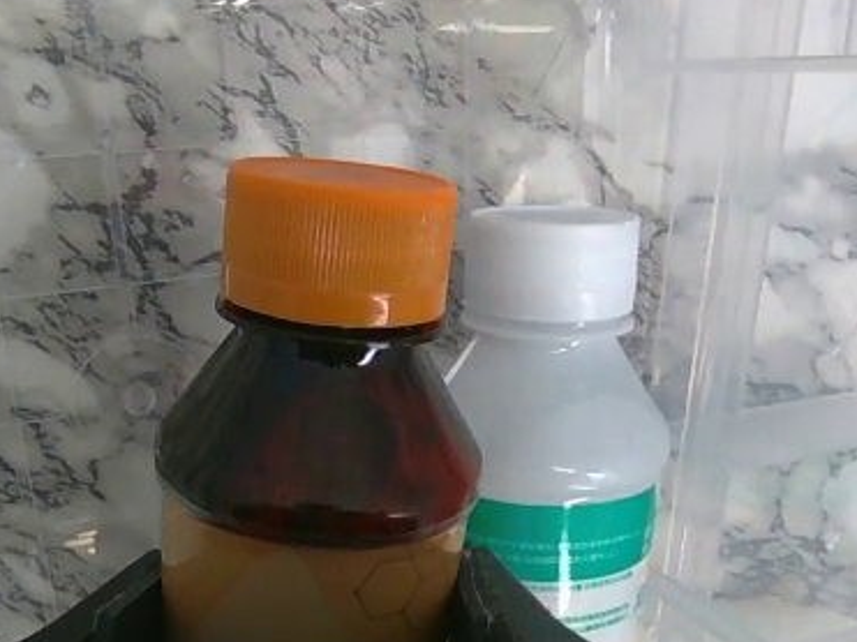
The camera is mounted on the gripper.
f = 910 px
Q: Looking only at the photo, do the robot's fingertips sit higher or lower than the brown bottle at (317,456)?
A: lower
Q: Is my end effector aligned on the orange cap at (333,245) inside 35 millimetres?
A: no
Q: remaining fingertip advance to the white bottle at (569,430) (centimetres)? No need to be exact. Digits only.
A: 2
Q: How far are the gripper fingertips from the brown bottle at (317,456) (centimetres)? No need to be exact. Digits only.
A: 5
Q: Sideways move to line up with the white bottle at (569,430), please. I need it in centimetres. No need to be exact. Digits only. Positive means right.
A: 4
